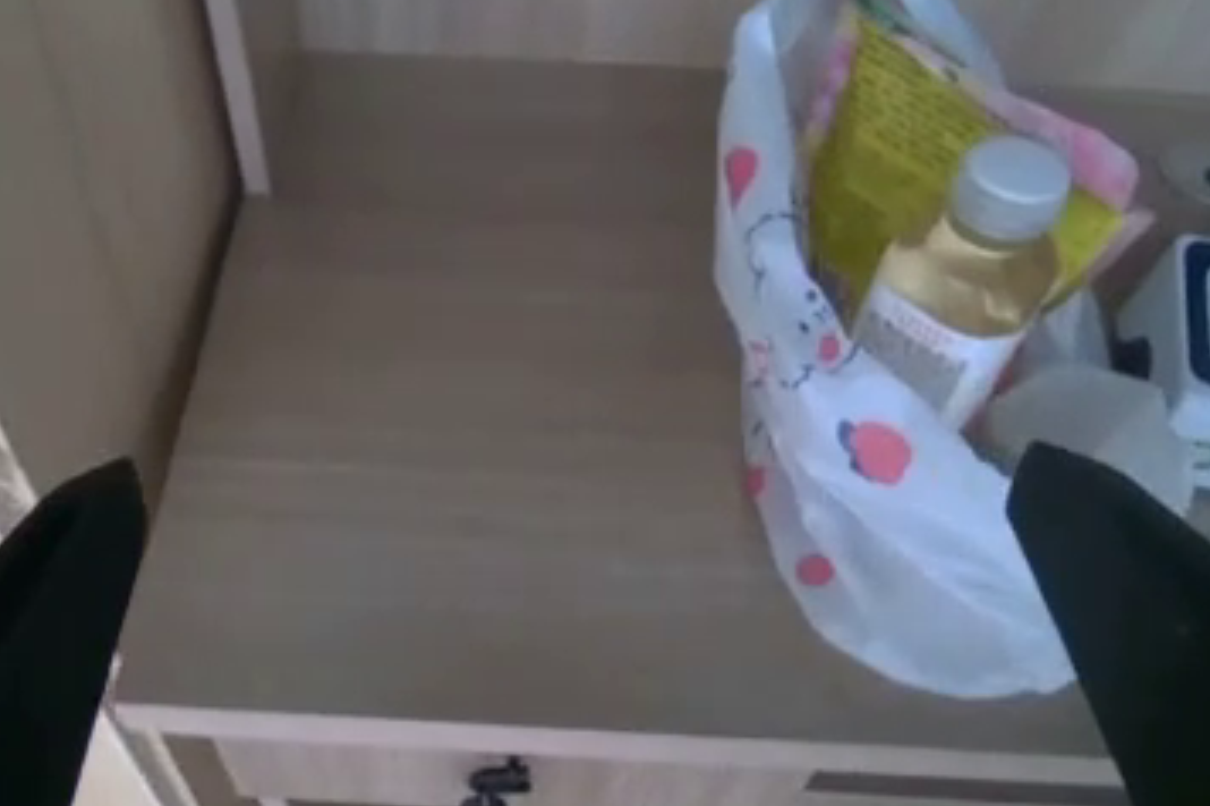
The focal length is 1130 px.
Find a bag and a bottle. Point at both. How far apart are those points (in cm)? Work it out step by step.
Bag: at (882, 498), depth ~ 44.6 cm
Bottle: at (963, 283), depth ~ 44.0 cm
Gap in the image plane ~ 8.9 cm
Depth gap = 44.6 - 44.0 = 0.6 cm
Total distance = sqrt(gap in the image plane**2 + depth gap**2) = sqrt(8.9**2 + 0.6**2) = 8.9 cm
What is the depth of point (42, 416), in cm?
45.6
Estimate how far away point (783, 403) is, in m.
0.472
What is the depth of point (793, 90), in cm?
49.0
